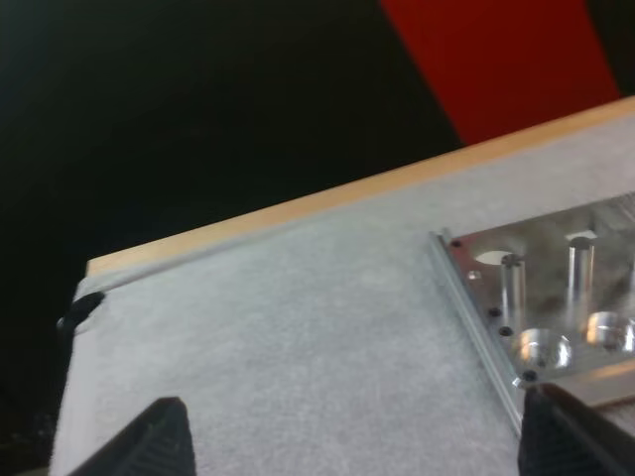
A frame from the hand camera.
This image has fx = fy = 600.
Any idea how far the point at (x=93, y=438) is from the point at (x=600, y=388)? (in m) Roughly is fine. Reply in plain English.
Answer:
The vector from the point at (x=93, y=438) to the point at (x=600, y=388) has a length of 0.41 meters.
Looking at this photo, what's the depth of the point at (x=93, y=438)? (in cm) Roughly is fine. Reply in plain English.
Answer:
Seen from the camera, the point at (x=93, y=438) lies at a depth of 53 centimeters.
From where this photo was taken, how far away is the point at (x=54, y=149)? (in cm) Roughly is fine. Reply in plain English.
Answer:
The z-distance from the camera to the point at (x=54, y=149) is 85 centimeters.
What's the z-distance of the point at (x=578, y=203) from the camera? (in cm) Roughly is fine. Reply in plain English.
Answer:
In this image, the depth of the point at (x=578, y=203) is roughly 64 centimeters.
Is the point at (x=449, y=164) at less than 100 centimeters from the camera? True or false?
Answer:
true
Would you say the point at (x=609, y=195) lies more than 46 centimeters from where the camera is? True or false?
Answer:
true
